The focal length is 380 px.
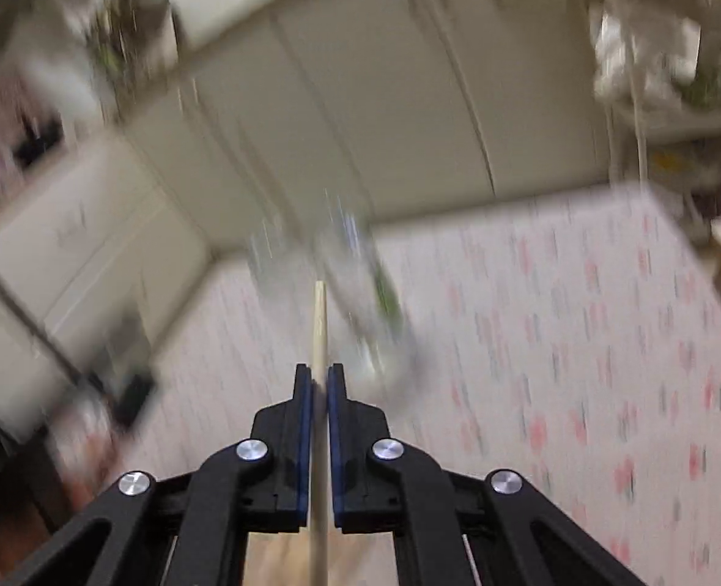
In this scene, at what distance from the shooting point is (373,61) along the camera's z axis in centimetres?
78.6

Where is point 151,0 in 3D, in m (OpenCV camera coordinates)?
(-0.843, -1.247, 1.039)

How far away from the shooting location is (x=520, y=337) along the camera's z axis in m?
0.238

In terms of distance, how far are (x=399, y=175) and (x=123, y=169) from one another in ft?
3.175

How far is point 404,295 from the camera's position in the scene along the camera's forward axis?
1.036ft

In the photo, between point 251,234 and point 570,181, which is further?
point 251,234

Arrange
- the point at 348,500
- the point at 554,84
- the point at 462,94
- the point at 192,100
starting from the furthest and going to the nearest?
the point at 192,100 → the point at 462,94 → the point at 554,84 → the point at 348,500

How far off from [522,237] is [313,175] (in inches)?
35.30

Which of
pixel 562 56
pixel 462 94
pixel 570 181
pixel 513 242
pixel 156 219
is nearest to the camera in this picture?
pixel 513 242

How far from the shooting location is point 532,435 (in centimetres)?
18.8

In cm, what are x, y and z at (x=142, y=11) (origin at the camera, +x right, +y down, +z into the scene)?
(-89.7, -121.9, 107.1)

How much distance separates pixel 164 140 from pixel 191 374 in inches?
42.64

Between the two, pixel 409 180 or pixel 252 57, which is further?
pixel 409 180

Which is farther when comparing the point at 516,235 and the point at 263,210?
the point at 263,210

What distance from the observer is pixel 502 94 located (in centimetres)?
75.9

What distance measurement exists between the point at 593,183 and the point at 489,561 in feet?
3.460

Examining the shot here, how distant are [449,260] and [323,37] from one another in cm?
75.6

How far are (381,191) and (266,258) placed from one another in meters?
0.914

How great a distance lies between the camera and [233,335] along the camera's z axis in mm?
370

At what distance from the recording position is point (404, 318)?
0.299m

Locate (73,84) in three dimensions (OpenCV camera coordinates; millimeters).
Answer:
(-1428, -1075, 1271)

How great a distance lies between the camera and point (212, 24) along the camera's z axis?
120.5 centimetres

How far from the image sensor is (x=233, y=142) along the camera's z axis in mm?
1052
